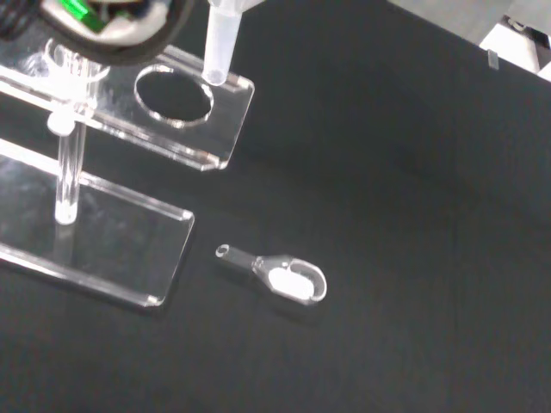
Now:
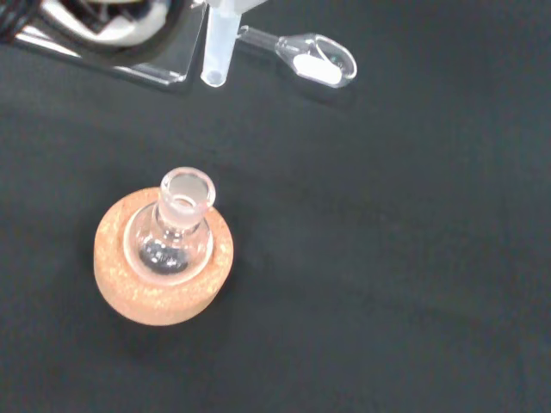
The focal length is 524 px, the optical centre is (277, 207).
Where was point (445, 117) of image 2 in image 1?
[408, 335]
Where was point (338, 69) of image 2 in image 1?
[311, 284]
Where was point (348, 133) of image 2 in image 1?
[312, 356]
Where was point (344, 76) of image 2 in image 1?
[315, 296]
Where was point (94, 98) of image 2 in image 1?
[74, 326]
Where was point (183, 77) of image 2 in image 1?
[161, 301]
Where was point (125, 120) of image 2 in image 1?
[100, 349]
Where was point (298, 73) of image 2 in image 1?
[272, 289]
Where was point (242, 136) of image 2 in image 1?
[209, 363]
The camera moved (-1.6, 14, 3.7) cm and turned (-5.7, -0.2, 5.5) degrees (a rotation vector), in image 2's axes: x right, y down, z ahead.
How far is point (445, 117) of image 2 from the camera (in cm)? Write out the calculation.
In image 1: (408, 335)
Lens distortion: small
With the camera's turn undone = (408, 335) rotated by (5.7, 0.2, -5.5) degrees = (417, 268)
Disparity in y = 268 - 117 = 151 px
Pixels from centre = 268 - 207 = 61 px
Depth = (focal length · move down - pixels from centre · move ahead) / disparity = (524 · 14 - 61 · 3.7) / 151 = (7336 - 225.7) / 151 = 7110.3 / 151 = 47.1 cm
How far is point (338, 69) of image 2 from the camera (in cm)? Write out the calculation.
In image 1: (311, 284)
Lens distortion: small
With the camera's turn undone = (311, 284) rotated by (5.7, 0.2, -5.5) degrees = (317, 228)
Disparity in y = 228 - 69 = 159 px
Pixels from centre = 228 - 207 = 21 px
Depth = (focal length · move down - pixels from centre · move ahead) / disparity = (524 · 14 - 21 · 3.7) / 159 = (7336 - 77.7) / 159 = 7258.3 / 159 = 45.6 cm
